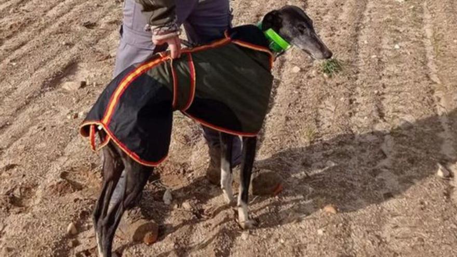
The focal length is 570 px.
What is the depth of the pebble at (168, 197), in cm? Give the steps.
Endpoints: (167, 188), (167, 204)
Physical size ≈ 11.0 cm
Apparent size = 204 - 188 = 16 px
Distance from the camera = focal length × physical size / apparent size = 570 × 11.0 / 16 = 391.9 cm
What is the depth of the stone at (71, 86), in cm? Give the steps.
Endpoints: (61, 87), (82, 85)
Physical size ≈ 19.1 cm
Apparent size = √((82 - 61)² + (87 - 85)²) = 21 px
Distance from the camera = focal length × physical size / apparent size = 570 × 19.1 / 21 = 518.4 cm
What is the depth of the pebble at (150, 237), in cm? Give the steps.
Endpoints: (143, 237), (158, 237)
Physical size ≈ 9.2 cm
Apparent size = 158 - 143 = 15 px
Distance from the camera = focal length × physical size / apparent size = 570 × 9.2 / 15 = 349.6 cm
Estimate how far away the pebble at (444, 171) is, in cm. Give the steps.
Endpoints: (436, 164), (451, 175)
Physical size ≈ 13.2 cm
Apparent size = √((451 - 436)² + (175 - 164)²) = 19 px
Distance from the camera = focal length × physical size / apparent size = 570 × 13.2 / 19 = 396.0 cm
